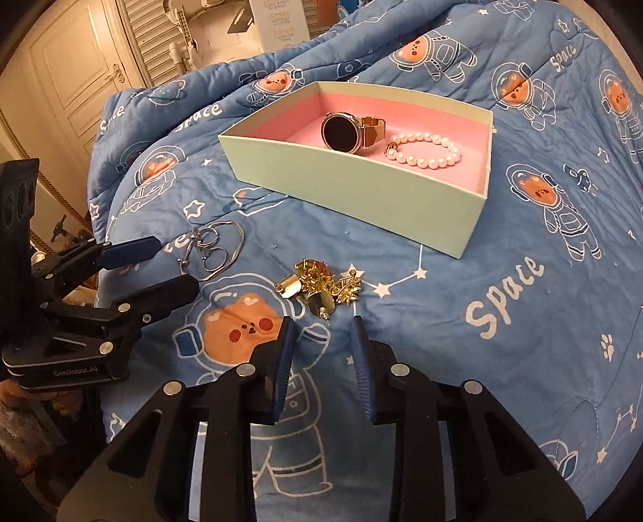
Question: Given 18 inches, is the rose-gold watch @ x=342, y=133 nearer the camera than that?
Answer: Yes

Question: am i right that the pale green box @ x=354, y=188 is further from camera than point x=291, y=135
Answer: No

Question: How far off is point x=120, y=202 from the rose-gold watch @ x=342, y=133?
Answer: 11.3 inches

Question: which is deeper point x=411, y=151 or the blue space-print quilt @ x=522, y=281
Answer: Point x=411, y=151

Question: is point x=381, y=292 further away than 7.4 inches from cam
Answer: No

